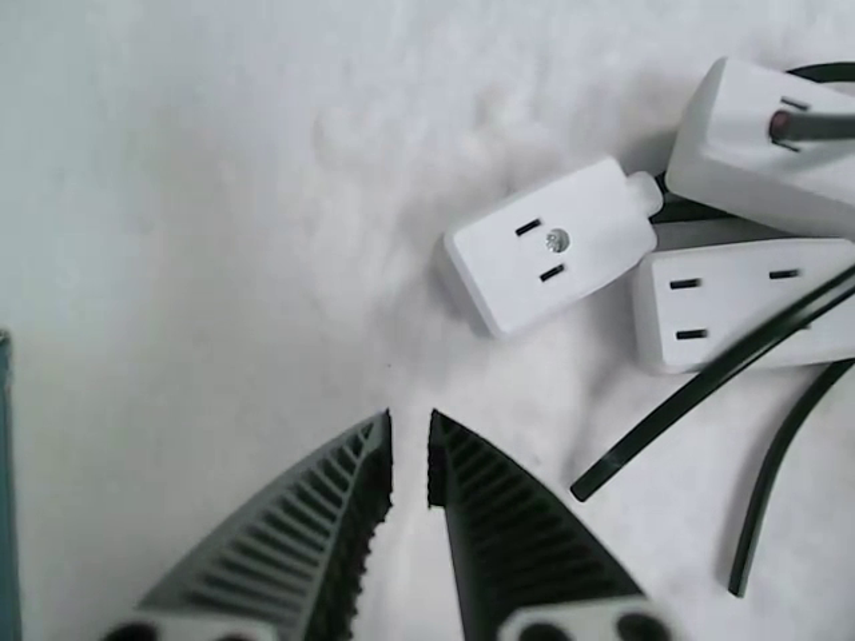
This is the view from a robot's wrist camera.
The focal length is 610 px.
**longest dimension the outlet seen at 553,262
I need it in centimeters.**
4.4 cm.

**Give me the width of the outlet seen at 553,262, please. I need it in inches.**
0.9 in.

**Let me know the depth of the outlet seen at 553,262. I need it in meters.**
0.124 m.

